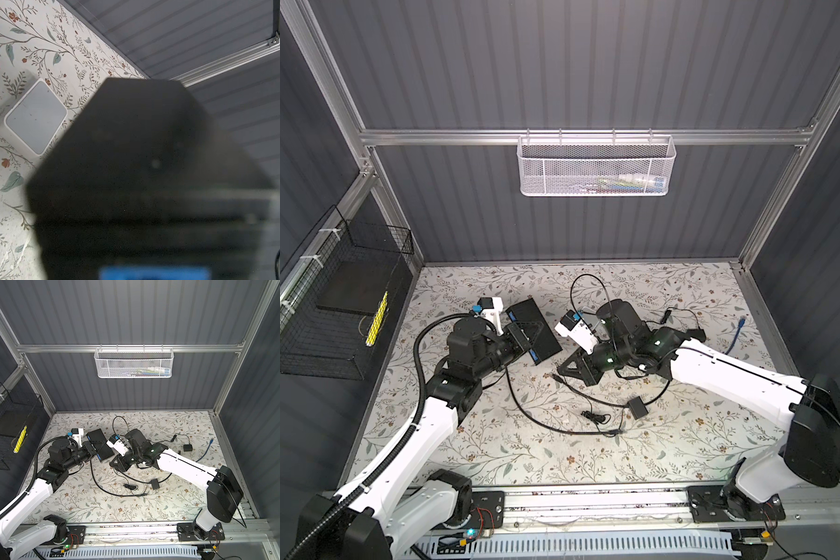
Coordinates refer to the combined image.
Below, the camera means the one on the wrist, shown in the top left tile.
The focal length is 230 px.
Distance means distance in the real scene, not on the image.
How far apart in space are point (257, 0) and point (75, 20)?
476 millimetres

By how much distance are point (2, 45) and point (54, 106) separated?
0.360 feet

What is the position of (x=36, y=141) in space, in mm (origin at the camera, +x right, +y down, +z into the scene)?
(-145, 1, 322)

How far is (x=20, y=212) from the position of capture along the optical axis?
1.000ft

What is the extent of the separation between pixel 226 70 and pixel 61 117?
67.5 centimetres

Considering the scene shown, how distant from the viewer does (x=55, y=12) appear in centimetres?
45.4

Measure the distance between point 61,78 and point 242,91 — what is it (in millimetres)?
630

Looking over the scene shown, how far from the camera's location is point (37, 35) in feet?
1.31

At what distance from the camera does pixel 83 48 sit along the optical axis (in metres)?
0.51

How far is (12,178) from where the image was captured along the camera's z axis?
0.31 metres

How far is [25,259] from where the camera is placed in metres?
0.30

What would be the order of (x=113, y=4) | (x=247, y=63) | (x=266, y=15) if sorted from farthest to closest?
(x=247, y=63) > (x=266, y=15) > (x=113, y=4)

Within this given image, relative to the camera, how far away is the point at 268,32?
720 mm

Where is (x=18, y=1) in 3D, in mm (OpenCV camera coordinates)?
(-205, -219, 376)

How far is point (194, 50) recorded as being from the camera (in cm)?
75.9

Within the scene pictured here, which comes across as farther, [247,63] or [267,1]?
[247,63]

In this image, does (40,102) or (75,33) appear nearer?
(40,102)

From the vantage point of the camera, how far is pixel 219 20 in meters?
0.65

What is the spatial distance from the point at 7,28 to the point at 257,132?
2.384 feet

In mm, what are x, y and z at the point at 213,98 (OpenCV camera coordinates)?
(274, -147, 844)

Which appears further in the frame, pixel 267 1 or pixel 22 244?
pixel 267 1

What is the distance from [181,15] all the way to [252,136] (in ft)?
1.40

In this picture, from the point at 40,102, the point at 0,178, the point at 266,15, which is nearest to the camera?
the point at 0,178
